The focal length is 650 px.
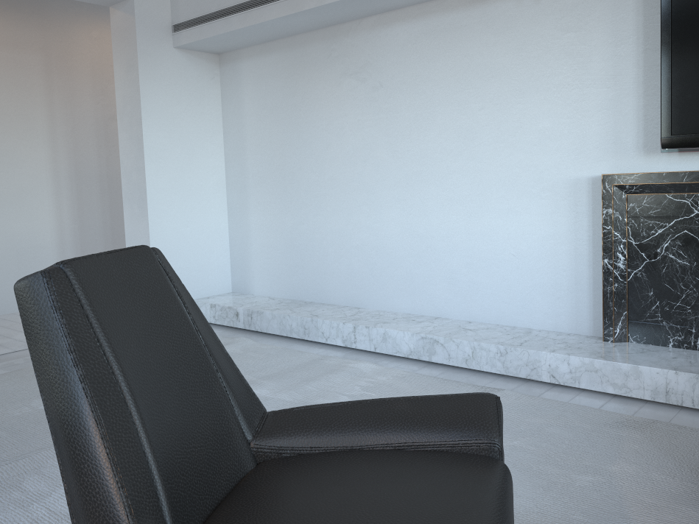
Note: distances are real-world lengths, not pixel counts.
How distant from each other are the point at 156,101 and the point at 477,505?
12.4 ft

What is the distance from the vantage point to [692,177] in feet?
8.86

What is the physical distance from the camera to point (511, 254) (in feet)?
11.0

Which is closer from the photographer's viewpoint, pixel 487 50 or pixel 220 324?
pixel 487 50

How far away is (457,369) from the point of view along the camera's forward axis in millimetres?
3217

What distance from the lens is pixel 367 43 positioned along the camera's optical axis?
3.78m

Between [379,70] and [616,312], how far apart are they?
1861 millimetres

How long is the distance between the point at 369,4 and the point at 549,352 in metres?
2.05

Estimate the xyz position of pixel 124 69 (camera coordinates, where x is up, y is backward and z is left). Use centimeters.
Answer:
(128, -428, 150)

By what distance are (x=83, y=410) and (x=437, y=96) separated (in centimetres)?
290

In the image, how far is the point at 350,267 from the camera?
13.4 feet

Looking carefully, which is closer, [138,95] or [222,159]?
[138,95]

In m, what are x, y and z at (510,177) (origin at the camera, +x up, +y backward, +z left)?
(0.43, -3.31, -0.82)

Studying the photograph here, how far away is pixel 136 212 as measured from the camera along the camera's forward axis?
4.37 m

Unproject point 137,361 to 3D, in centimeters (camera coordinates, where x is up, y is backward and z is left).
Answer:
(-17, -114, 37)

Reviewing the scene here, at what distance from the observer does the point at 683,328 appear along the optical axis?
2838mm

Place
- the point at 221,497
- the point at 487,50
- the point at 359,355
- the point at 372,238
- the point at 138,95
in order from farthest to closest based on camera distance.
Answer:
the point at 138,95
the point at 372,238
the point at 359,355
the point at 487,50
the point at 221,497

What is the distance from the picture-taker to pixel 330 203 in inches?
162

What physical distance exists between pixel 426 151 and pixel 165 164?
1827 millimetres

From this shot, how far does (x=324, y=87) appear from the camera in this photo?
13.2ft

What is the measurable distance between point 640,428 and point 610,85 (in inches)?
59.5

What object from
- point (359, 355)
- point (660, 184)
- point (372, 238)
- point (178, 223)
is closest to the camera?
point (660, 184)

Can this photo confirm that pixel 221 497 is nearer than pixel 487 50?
Yes
